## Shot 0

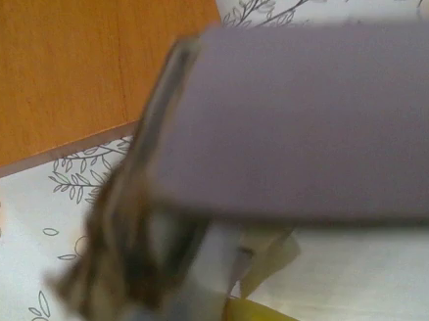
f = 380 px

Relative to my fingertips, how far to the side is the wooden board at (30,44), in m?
0.056 m left
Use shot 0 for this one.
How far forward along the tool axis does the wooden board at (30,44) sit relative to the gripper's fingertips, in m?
0.058 m
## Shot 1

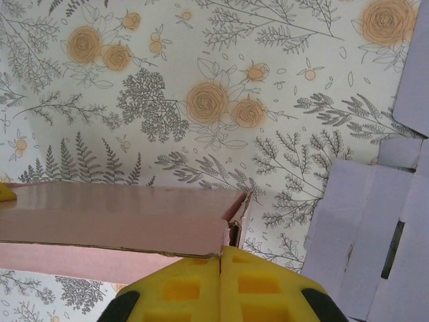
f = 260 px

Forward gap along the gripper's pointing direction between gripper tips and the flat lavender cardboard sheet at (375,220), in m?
0.100 m
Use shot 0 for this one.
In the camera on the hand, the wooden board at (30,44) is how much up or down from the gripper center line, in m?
0.058 m up
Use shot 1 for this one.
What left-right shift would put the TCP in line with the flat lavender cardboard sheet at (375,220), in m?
0.129 m right
